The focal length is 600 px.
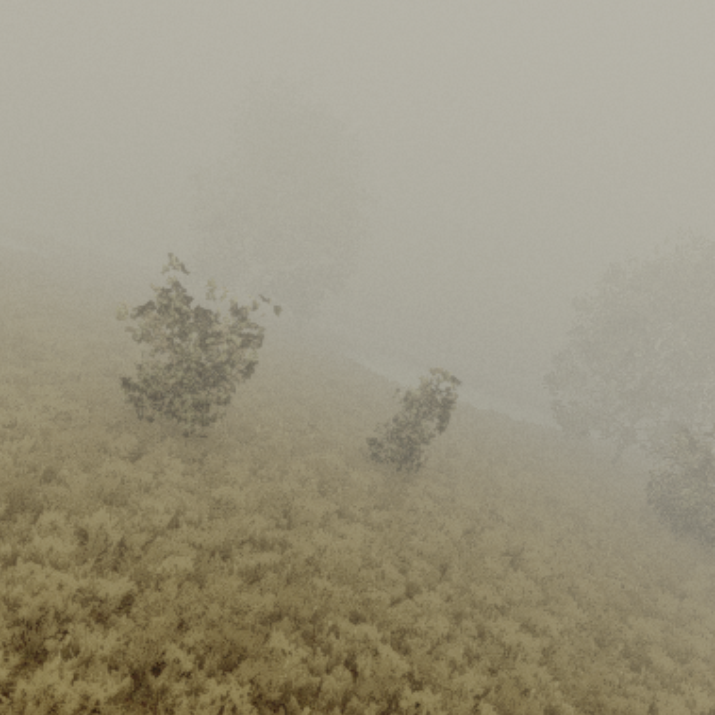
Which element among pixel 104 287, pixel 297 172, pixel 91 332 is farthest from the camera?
pixel 297 172

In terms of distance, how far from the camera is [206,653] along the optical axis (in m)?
6.97

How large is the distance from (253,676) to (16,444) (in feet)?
21.8

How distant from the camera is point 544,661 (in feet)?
30.3

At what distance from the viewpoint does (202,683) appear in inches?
255

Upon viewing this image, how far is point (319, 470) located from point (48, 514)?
7282mm

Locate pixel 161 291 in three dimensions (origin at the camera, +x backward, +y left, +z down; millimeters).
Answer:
(-13046, 4129, -1354)

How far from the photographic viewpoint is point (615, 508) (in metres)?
24.3

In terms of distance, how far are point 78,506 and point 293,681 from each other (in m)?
4.57

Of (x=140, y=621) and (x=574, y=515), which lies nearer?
(x=140, y=621)

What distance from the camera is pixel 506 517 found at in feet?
55.1

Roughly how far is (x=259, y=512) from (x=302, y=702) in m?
4.49

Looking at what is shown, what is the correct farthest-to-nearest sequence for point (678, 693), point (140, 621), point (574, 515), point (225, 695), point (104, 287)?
point (104, 287), point (574, 515), point (678, 693), point (140, 621), point (225, 695)

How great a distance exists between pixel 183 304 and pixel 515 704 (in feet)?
32.9

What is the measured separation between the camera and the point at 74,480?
10113mm

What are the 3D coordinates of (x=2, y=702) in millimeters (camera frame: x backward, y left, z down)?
(-5725, 3368, 3302)

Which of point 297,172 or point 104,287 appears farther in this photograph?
point 297,172

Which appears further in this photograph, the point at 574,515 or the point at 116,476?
the point at 574,515

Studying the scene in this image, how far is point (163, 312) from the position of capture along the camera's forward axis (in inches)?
514
